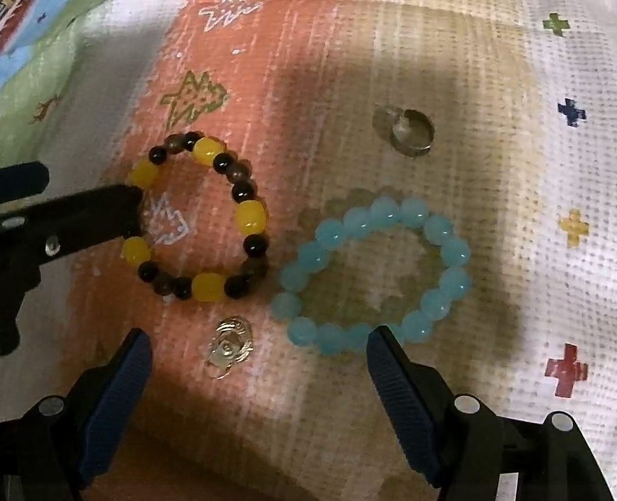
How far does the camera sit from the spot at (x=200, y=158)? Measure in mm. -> approximately 157 mm
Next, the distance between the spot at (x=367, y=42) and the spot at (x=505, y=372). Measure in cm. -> approximately 16 cm
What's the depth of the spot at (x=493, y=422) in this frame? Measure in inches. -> approximately 3 in
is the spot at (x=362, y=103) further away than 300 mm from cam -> no
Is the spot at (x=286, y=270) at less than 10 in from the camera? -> yes
